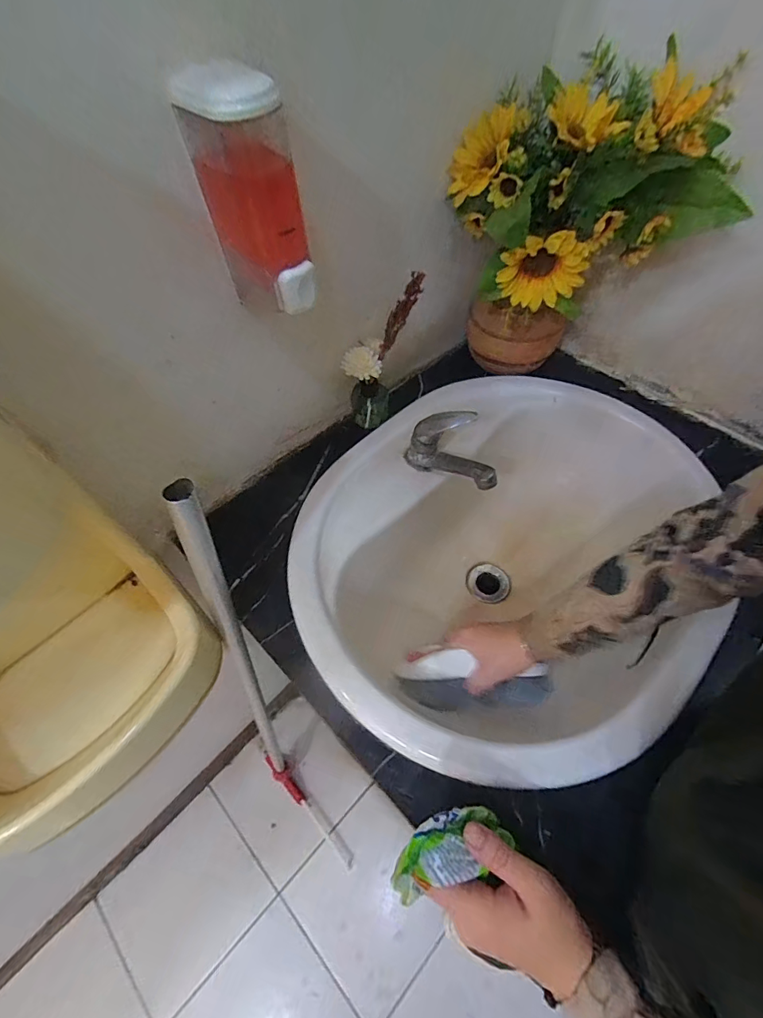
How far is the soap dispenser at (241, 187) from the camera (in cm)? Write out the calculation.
Endpoints: (214, 60), (286, 314)
Actual size ~ 19.2 cm
Size in the image = sqrt((286 - 214)**2 + (314 - 60)**2) = 264 px
Focal length ~ 430 px
Distance from the camera = focal length * actual size / size in the image = 430 * 19.2 / 264 = 31.3 cm
